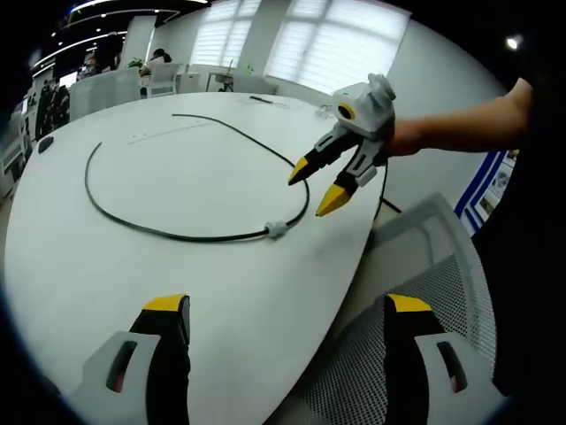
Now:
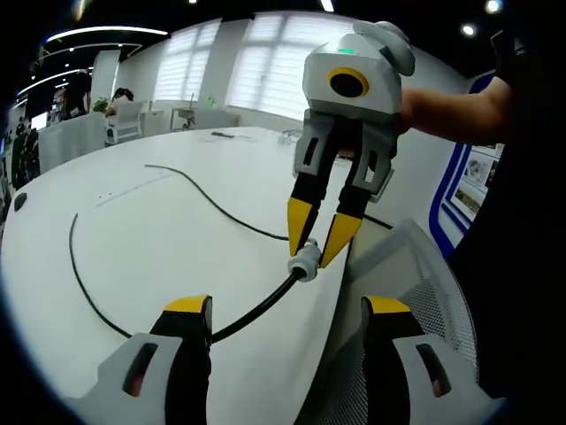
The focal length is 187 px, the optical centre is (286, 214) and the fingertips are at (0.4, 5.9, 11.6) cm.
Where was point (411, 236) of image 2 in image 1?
[440, 210]
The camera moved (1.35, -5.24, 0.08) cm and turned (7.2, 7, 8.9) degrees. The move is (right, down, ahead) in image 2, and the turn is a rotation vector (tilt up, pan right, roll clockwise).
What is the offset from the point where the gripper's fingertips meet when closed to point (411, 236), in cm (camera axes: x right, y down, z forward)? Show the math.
Match in image 1: (440, 210)
Lens distortion: too large to triangulate
Depth by eye: about 27.3 cm
Right of the camera: about 22.0 cm
Down from the camera: about 3.9 cm
Offset = (right, down, depth) - fingertips = (22.0, 3.9, 27.3) - (0.4, 5.9, 11.6) = (21.6, -2.0, 15.7) cm
Would closing now pinch that exact spot? no
